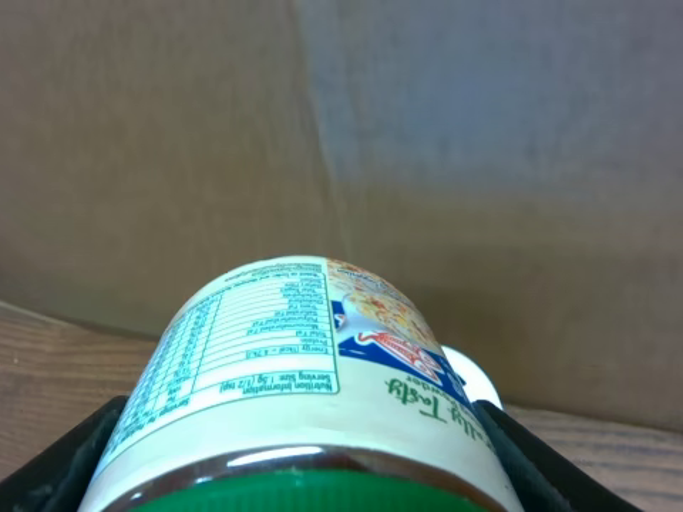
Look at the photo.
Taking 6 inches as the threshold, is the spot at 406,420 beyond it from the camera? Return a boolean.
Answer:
false
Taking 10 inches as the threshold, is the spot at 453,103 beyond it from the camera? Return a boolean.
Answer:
false
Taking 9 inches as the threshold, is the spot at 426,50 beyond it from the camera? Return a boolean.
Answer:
false
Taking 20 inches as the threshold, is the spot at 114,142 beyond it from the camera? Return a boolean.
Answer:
false
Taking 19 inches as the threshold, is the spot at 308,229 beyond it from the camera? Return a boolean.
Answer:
false
